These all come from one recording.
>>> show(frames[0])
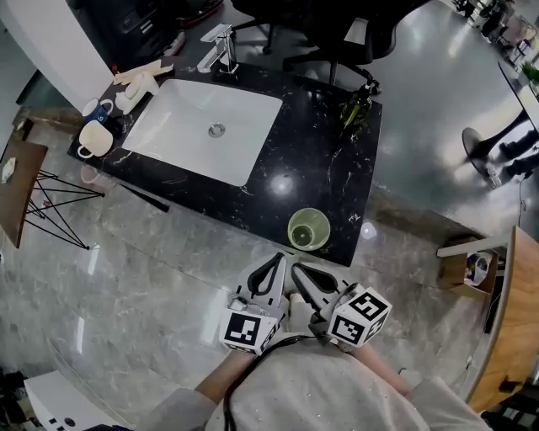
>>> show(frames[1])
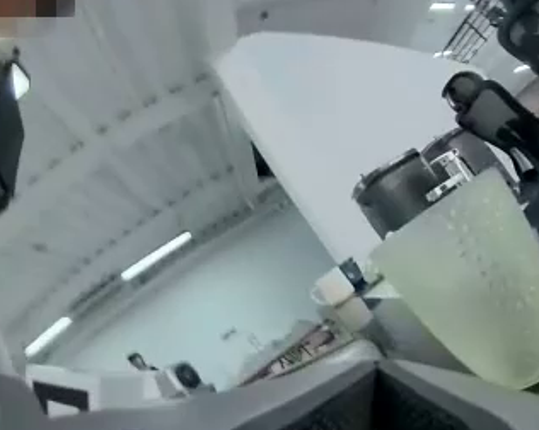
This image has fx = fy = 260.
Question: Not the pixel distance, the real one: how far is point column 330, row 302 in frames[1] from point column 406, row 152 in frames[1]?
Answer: Around 1.305 metres.

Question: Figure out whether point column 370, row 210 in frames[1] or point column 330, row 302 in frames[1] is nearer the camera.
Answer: Point column 330, row 302 in frames[1].

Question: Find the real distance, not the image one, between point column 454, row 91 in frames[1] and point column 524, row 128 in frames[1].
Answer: Around 0.412 metres.

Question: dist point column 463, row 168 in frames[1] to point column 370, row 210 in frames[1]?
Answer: Around 1.084 metres.

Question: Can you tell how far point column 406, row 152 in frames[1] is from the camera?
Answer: Around 1.499 metres.

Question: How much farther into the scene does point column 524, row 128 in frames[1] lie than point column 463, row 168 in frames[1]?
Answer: Around 0.301 metres.

